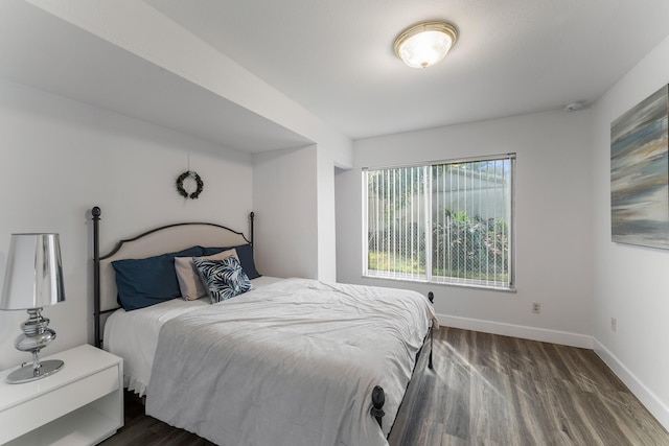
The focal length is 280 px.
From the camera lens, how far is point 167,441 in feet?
5.70

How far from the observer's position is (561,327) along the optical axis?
3.08 m

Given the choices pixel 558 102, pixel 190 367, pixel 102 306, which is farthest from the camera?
pixel 558 102

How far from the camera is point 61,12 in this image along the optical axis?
1303mm

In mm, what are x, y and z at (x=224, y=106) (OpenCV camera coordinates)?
(-869, -923, 2242)

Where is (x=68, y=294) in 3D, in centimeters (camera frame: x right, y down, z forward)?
(-193, 51, 206)

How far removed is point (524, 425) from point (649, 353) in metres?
1.13

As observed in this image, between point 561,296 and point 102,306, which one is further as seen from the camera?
point 561,296

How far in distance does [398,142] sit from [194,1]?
9.45 ft

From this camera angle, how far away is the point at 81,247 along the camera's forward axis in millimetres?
2121

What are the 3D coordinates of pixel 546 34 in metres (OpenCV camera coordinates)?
(1.37, -1.22, 1.84)

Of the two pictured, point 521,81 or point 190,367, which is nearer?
point 190,367

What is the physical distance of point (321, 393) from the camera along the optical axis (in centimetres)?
126

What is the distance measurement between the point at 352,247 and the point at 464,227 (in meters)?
1.56

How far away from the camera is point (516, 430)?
71.5 inches

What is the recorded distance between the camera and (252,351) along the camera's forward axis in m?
1.51

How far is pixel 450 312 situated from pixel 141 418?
3.25 m

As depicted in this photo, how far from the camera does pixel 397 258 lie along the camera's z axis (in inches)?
158

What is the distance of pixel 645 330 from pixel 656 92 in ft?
5.57

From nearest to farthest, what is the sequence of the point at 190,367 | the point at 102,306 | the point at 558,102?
the point at 190,367 < the point at 102,306 < the point at 558,102

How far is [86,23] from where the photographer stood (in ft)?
4.53

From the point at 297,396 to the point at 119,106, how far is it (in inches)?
96.2

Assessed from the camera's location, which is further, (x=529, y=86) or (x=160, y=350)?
(x=529, y=86)
